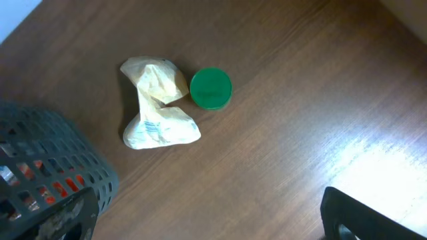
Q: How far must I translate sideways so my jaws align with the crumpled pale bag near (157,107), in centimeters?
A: left: 9.5 cm
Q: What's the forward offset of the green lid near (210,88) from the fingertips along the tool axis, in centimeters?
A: 25.8 cm
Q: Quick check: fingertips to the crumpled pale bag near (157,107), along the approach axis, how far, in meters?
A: 0.273 m
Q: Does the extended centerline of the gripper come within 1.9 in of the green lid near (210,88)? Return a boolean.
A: true
